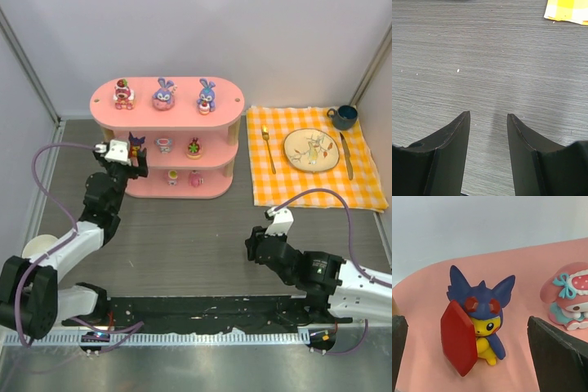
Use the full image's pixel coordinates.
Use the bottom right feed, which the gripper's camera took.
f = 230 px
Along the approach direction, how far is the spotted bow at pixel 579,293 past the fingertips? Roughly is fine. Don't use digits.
Two centimetres
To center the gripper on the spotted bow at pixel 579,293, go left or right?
Right
